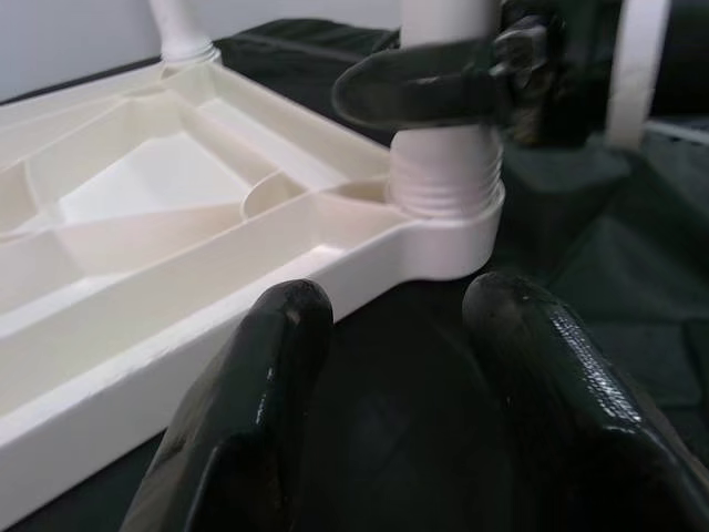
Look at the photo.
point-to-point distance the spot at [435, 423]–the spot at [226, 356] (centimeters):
11.2
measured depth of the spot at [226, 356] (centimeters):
6.8
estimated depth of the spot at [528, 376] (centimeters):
6.8
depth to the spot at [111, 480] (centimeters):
14.6
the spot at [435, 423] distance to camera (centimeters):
16.0
